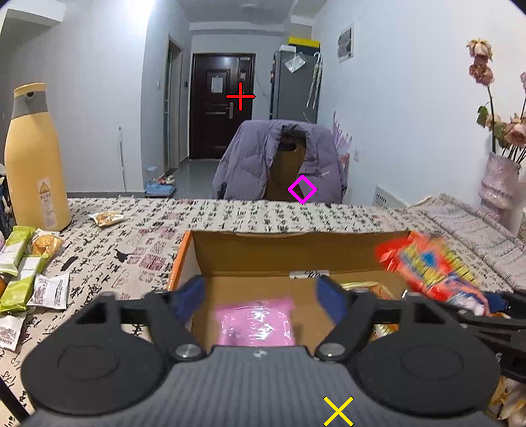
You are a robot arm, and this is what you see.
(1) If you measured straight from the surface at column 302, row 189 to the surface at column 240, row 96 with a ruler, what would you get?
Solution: about 3.777 m
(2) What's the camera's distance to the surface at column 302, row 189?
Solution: about 1.119 m
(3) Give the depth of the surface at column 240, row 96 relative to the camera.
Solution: about 4.167 m
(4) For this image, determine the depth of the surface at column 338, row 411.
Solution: about 0.037 m
